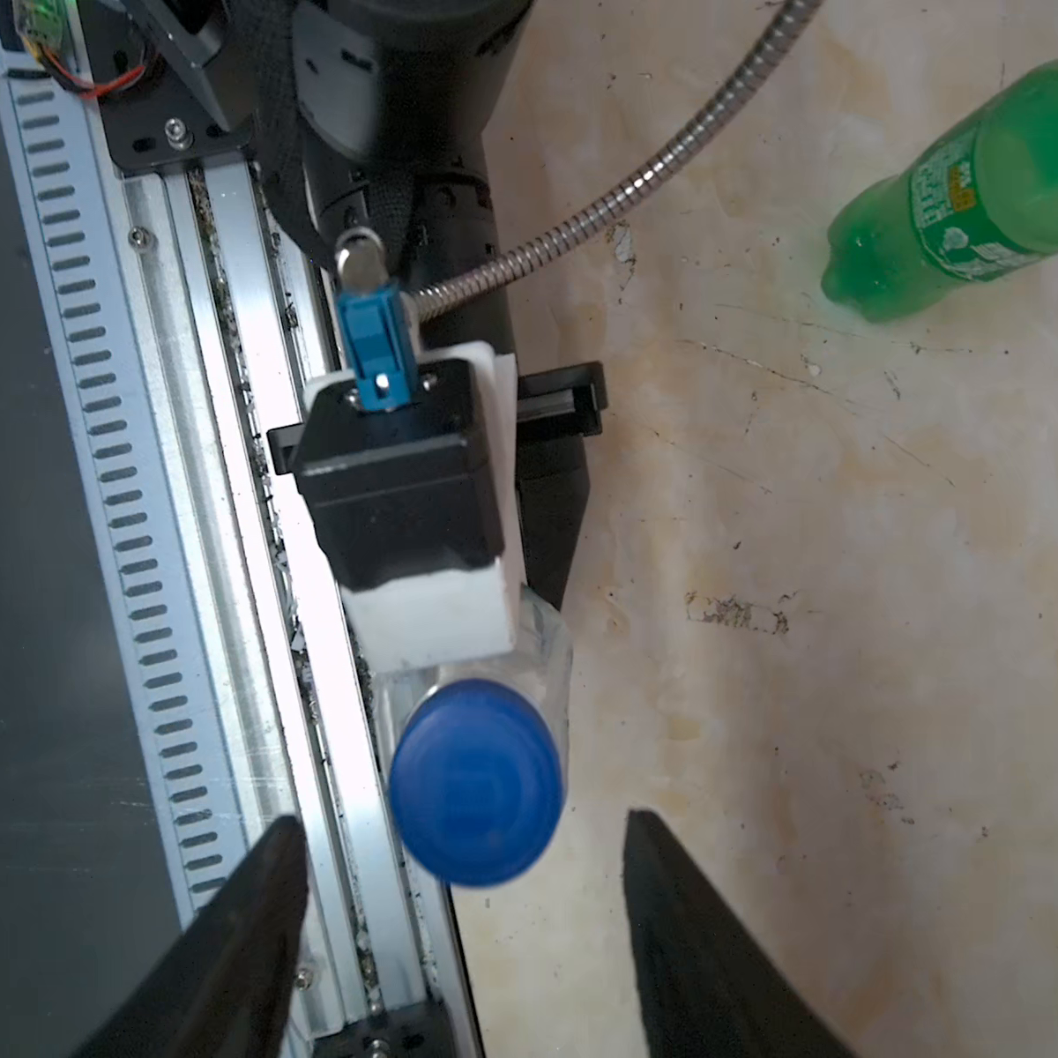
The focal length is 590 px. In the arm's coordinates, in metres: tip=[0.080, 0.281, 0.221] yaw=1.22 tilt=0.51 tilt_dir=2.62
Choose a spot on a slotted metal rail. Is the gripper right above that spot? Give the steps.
Slotted metal rail: at (127, 549)
Spot straight below the gripper: (466, 836)
Gap right in the picture ≈ -0.153 m
Gap up in the picture ≈ 0.044 m
Picture right, in the arm's axes = (cos(yaw), sin(yaw)) = (cos(1.22), sin(1.22)) = (0.344, 0.939)
Picture up, in the arm's axes = (-sin(yaw), cos(yaw)) = (-0.939, 0.344)
Move = gap right * picture right + gap up * picture up = -0.153 * (0.344, 0.939) + 0.044 * (-0.939, 0.344) = (-0.094, -0.129) m
Target = tip + move = (0.080, 0.281) + (-0.094, -0.129) = (-0.014, 0.152) m
Distance to move = sqrt((-0.094)^2 + (-0.129)^2) = 0.160 m
Lined up (within 0.02 m)? 0.160 >= 0.02, so no
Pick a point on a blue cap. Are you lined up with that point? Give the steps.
Blue cap: at (475, 787)
Spot straight below the gripper: (466, 836)
Gap right in the picture ≈ 0.002 m
Gap up in the picture ≈ 0.007 m
Picture right, in the arm's axes = (cos(yaw), sin(yaw)) = (cos(1.22), sin(1.22)) = (0.344, 0.939)
Picture up, in the arm's axes = (-sin(yaw), cos(yaw)) = (-0.939, 0.344)
Move = gap right * picture right + gap up * picture up = 0.002 * (0.344, 0.939) + 0.007 * (-0.939, 0.344) = (-0.006, 0.004) m
Target = tip + move = (0.080, 0.281) + (-0.006, 0.004) = (0.074, 0.285) m
Distance to move = sqrt((-0.006)^2 + 0.004^2) = 0.007 m
Lined up (within 0.02 m)? 0.007 < 0.02, so yes
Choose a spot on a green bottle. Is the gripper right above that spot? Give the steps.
Green bottle: at (988, 192)
Spot straight below the gripper: (466, 836)
Gap right in the picture ≈ 0.200 m
Gap up in the picture ≈ 0.168 m
Picture right, in the arm's axes = (cos(yaw), sin(yaw)) = (cos(1.22), sin(1.22)) = (0.344, 0.939)
Picture up, in the arm's axes = (-sin(yaw), cos(yaw)) = (-0.939, 0.344)
Move = gap right * picture right + gap up * picture up = 0.200 * (0.344, 0.939) + 0.168 * (-0.939, 0.344) = (-0.089, 0.246) m
Target = tip + move = (0.080, 0.281) + (-0.089, 0.246) = (-0.009, 0.527) m
Distance to move = sqrt((-0.089)^2 + 0.246^2) = 0.262 m
Lined up (within 0.02 m)? 0.262 >= 0.02, so no
